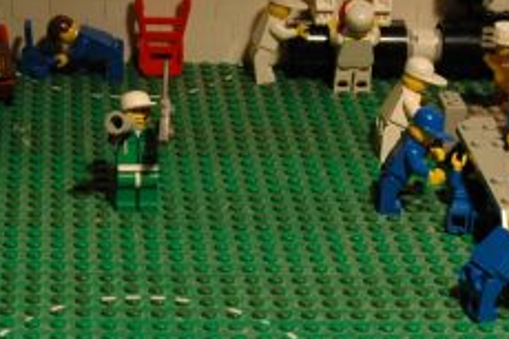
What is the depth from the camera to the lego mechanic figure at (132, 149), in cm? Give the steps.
Edge pixels: (129, 90), (138, 209)
Real span across the line of sight ~ 4.2 cm
Span in the image = sqrt((138 - 129)**2 + (209 - 90)**2) = 119 px
Focal length ~ 1810 px
Distance = focal length * real span / span in the image = 1810 * 4.2 / 119 = 63.9 cm
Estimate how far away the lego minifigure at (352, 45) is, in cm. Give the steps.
Edge pixels: (354, 0), (356, 93)
Real span across the line of sight ~ 4.1 cm
Span in the image = sqrt((356 - 354)**2 + (93 - 0)**2) = 93 px
Distance = focal length * real span / span in the image = 1810 * 4.1 / 93 = 79.8 cm
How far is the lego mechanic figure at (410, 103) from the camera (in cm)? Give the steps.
Edge pixels: (443, 77), (377, 156)
Real span across the line of sight ~ 3.9 cm
Span in the image = sqrt((443 - 377)**2 + (156 - 77)**2) = 103 px
Distance = focal length * real span / span in the image = 1810 * 3.9 / 103 = 68.5 cm
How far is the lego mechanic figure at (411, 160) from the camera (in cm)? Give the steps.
Edge pixels: (442, 111), (378, 212)
Real span across the line of sight ~ 4.3 cm
Span in the image = sqrt((442 - 378)**2 + (212 - 111)**2) = 120 px
Distance = focal length * real span / span in the image = 1810 * 4.3 / 120 = 64.9 cm
